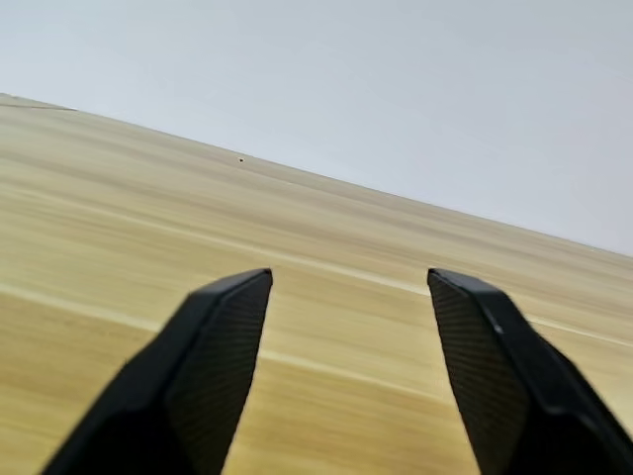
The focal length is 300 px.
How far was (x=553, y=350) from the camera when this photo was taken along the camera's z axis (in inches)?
2.37

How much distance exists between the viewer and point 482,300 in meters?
0.068

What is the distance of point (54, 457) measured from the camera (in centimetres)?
4.2

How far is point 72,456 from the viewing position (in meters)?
0.042

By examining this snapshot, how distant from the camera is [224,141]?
0.458 metres

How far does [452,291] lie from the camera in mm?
80

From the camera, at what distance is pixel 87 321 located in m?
0.140

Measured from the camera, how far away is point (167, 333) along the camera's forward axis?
60 millimetres

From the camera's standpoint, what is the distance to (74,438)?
43mm
